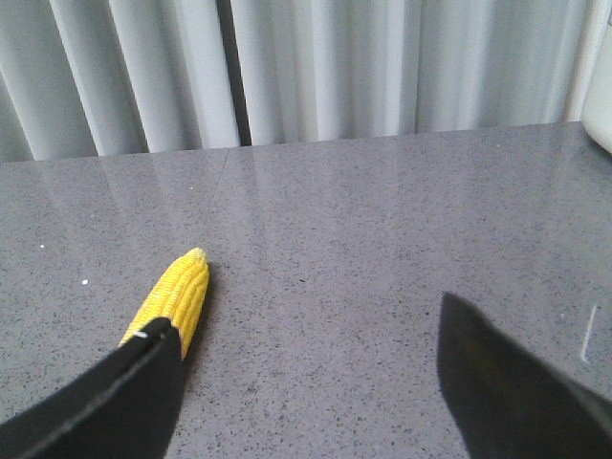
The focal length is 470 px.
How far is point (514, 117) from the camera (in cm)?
77.6
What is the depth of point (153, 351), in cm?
9.6
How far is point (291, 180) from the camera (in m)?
0.670
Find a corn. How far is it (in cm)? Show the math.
Pixel: (177, 292)
Edges: (149, 292), (201, 311)
Size in pixels = sqrt((201 - 149)**2 + (311 - 292)**2) = 55 px
Physical size ~ 4.8 cm
Distance = focal length * physical size / size in pixels = 470 * 4.8 / 55 = 41.0 cm
